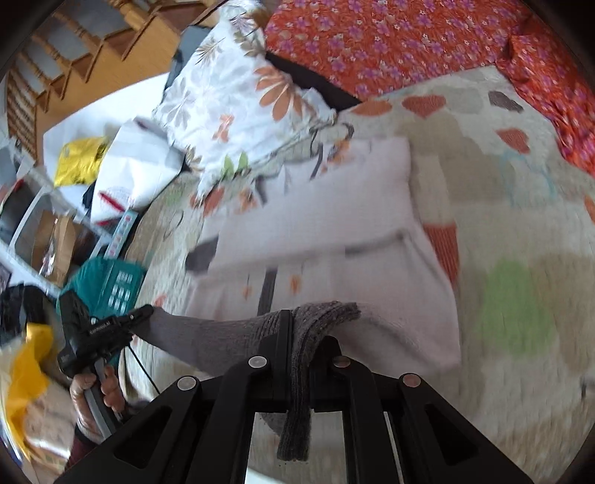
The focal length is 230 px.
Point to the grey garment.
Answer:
[223,335]

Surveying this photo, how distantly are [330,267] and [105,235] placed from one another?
1110mm

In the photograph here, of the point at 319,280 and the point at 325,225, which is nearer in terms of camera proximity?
the point at 319,280

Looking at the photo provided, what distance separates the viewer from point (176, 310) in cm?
42.5

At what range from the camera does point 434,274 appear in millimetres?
188

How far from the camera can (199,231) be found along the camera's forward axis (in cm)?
54.0

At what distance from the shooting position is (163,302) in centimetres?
45.6

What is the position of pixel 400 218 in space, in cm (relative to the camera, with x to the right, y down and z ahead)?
(12.0, -4.3, 23.5)

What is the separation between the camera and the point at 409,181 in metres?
0.27

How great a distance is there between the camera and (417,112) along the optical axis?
11.84 inches

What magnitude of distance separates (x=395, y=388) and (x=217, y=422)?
0.06 metres

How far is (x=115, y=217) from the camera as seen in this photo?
71.6cm

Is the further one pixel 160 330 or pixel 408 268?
pixel 160 330

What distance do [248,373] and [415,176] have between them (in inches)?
11.91

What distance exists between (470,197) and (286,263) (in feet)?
0.83

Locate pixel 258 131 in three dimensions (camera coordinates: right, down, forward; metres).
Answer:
(-0.081, -0.288, 0.465)

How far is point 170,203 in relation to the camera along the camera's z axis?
2.544ft

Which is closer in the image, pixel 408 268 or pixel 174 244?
pixel 408 268

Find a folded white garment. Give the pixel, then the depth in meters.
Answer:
(316,223), 0.304 meters
